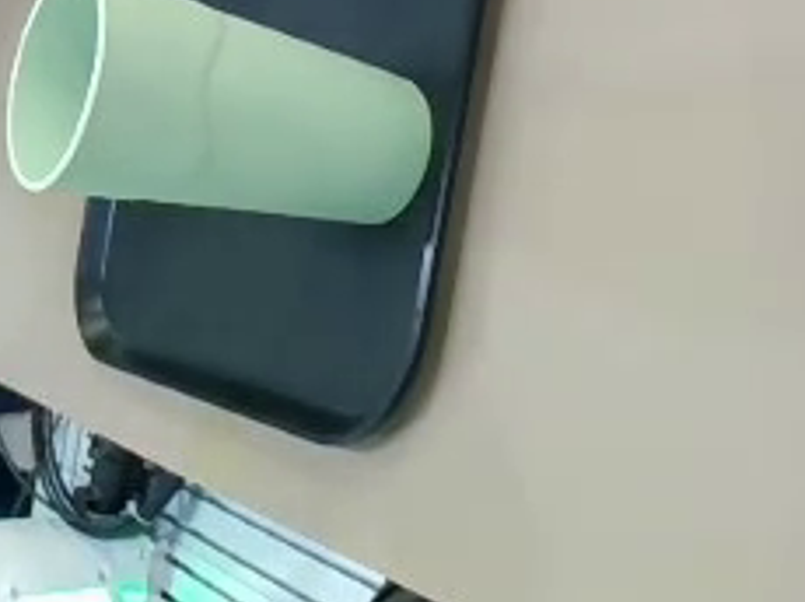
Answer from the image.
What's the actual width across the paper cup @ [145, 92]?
7.4 cm
